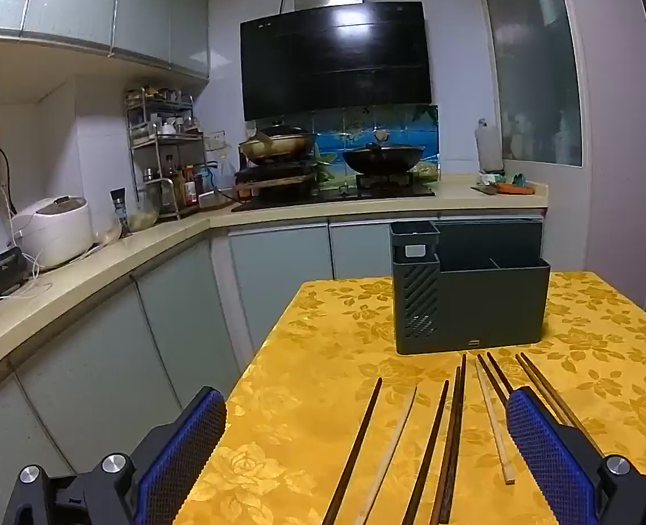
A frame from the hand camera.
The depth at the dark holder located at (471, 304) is 0.41 metres.
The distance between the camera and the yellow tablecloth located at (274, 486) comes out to 0.26 metres.
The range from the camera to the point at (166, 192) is 1.31 metres.
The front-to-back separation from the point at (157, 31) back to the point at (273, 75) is 0.32 metres.
